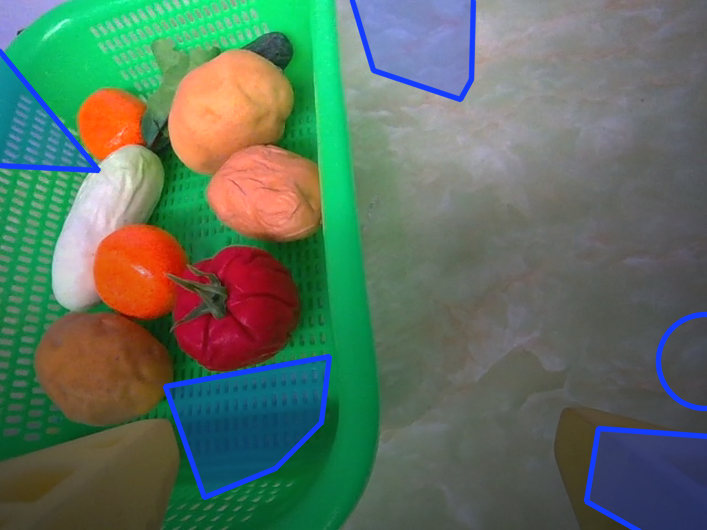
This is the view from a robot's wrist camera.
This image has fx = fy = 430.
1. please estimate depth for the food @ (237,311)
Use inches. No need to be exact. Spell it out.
nine inches
